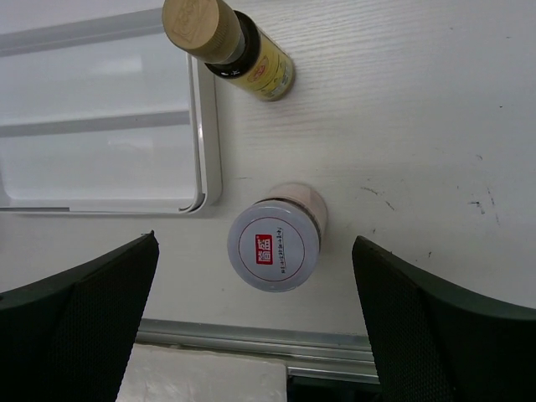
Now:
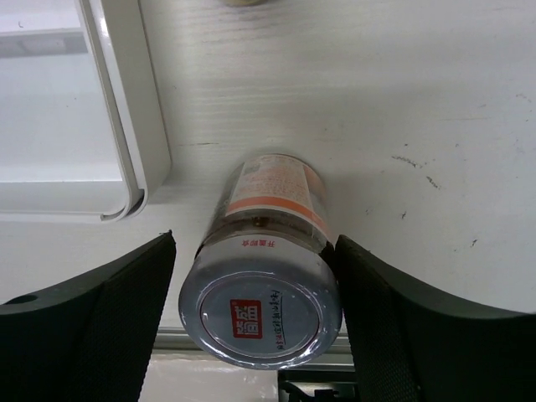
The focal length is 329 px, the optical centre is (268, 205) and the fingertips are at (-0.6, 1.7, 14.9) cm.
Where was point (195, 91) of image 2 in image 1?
[240, 147]
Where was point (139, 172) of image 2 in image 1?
[204, 183]
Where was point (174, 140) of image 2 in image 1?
[225, 176]
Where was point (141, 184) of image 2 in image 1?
[204, 190]
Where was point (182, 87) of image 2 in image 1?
[233, 144]
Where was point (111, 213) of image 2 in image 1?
[184, 208]
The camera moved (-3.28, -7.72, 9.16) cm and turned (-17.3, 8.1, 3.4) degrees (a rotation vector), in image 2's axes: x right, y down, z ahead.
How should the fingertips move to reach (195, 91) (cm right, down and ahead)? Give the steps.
Same point in image 1: (240, 147)
Lens distortion: small
Without the rotation = (240, 147) rotated by (17.3, -8.1, -3.4) degrees = (179, 36)
Disparity in y = 36 - 91 = -55 px
Pixels from centre = 36 - 205 = -169 px
Depth = (focal length * move down - pixels from centre * move ahead) / disparity = (329 * (-7.72) - (-169) * 9.16) / (-55) = (-2539.88 - (-1548.04)) / (-55) = -991.84 / (-55) = 18.0 cm
Right of the camera = (x - centre x) * depth / focal length = (195 - 268) * 18.0 / 329 = -4.0 cm
Down from the camera = (y - centre y) * depth / focal length = (91 - 205) * 18.0 / 329 = -6.2 cm
From the fingertips = (right, down, depth) - fingertips = (-4.0, -6.2, 18.0) - (-0.6, 1.7, 14.9) = (-3.4, -7.9, 3.1) cm
Is that point where the fingertips would close? no
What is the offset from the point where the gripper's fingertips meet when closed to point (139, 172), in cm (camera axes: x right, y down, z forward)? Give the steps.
Same point in image 1: (204, 183)
Lens distortion: small
Without the rotation = (204, 183) rotated by (17.3, -8.1, -3.4) degrees = (143, 81)
Disparity in y = 81 - 172 = -91 px
Pixels from centre = 81 - 205 = -124 px
Depth = (focal length * move down - pixels from centre * move ahead) / disparity = (329 * (-7.72) - (-124) * 9.16) / (-91) = (-2539.88 - (-1135.84)) / (-91) = -1404.04 / (-91) = 15.4 cm
Right of the camera = (x - centre x) * depth / focal length = (139 - 268) * 15.4 / 329 = -6.0 cm
Down from the camera = (y - centre y) * depth / focal length = (172 - 205) * 15.4 / 329 = -1.5 cm
From the fingertips = (right, down, depth) - fingertips = (-6.0, -1.5, 15.4) - (-0.6, 1.7, 14.9) = (-5.4, -3.2, 0.5) cm
Is that point where the fingertips would close? no
